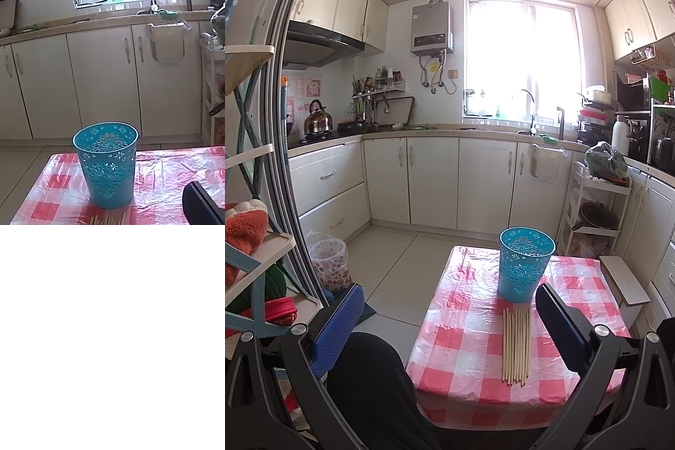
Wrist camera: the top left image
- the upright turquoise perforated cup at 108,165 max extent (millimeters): 198
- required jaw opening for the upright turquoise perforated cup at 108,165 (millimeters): 112
